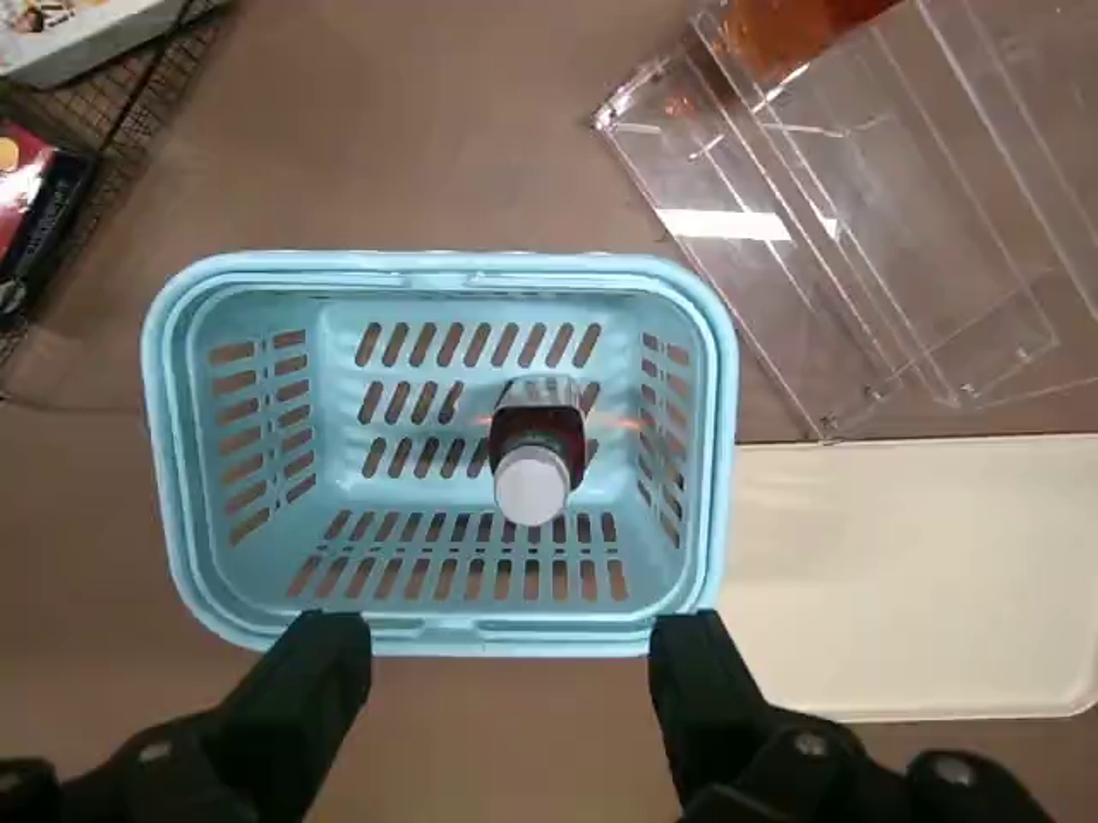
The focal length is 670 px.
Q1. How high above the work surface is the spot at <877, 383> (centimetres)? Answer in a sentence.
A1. It's 0.0 cm up.

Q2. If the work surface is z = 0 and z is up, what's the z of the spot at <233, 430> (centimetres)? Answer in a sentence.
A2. It's 13.2 cm up.

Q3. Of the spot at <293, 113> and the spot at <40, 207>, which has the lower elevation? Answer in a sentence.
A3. The spot at <293, 113> is lower.

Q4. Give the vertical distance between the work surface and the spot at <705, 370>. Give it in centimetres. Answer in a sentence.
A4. It's 17.1 cm up.

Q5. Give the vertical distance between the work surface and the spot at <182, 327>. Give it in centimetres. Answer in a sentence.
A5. Its height is 17.4 cm.

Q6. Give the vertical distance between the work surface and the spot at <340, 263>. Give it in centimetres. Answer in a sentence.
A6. It's 18.0 cm up.

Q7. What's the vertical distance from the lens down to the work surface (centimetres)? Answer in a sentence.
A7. The camera is at 53.4 cm.

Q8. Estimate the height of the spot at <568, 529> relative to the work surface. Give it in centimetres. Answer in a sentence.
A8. Its height is 5.1 cm.

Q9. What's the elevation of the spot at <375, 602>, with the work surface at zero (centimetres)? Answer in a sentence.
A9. Its height is 15.5 cm.

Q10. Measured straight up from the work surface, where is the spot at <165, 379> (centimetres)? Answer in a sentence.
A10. Its height is 18.0 cm.

